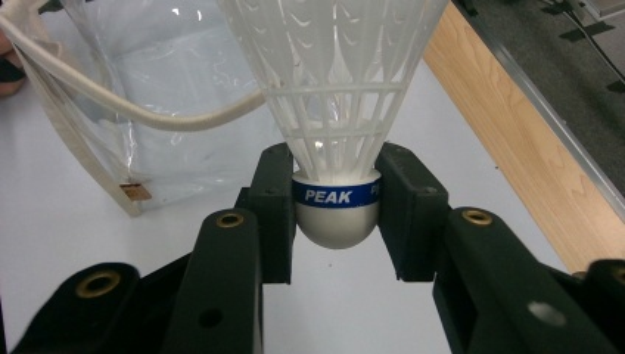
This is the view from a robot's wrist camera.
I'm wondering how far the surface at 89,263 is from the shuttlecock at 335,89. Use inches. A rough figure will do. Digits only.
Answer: 13
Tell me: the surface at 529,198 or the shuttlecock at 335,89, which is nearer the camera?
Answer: shuttlecock at 335,89
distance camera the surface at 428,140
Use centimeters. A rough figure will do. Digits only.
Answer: 35
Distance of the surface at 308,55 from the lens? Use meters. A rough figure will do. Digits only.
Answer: 0.07
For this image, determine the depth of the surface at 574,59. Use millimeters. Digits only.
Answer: 1168
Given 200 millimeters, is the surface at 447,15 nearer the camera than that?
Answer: no
